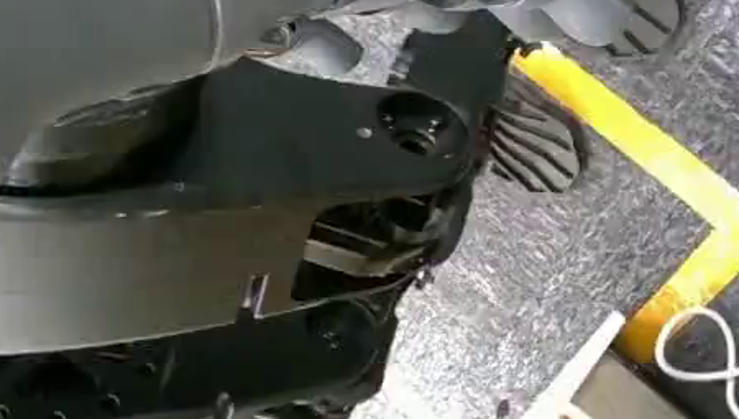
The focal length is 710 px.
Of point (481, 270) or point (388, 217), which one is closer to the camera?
point (388, 217)

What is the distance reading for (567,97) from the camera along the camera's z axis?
73.0cm

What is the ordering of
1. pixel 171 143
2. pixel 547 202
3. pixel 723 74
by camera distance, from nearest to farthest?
1. pixel 171 143
2. pixel 723 74
3. pixel 547 202

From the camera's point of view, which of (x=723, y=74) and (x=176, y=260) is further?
(x=723, y=74)

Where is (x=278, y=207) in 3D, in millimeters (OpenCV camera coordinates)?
(-37, -1, 301)

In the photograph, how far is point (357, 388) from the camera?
1.557 ft

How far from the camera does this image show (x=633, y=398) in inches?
29.43

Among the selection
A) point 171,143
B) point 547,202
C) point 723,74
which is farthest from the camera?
point 547,202

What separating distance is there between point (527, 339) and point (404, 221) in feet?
2.049

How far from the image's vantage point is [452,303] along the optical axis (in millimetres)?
988

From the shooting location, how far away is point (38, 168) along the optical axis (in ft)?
0.825

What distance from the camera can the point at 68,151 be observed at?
0.250 metres

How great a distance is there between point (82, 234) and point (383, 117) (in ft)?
0.515

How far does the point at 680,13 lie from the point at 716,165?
150mm

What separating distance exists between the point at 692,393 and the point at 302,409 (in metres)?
0.495

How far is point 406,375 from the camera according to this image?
1132 mm

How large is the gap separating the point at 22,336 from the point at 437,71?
25.1cm

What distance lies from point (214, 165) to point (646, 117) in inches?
20.52

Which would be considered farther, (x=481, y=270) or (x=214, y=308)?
(x=481, y=270)

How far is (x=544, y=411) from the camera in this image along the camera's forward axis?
0.799 metres

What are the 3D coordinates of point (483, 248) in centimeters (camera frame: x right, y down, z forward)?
(15.0, 5.1, 90.5)

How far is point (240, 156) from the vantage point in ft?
0.990

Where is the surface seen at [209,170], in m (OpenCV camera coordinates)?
(-0.063, -0.016, 0.291)
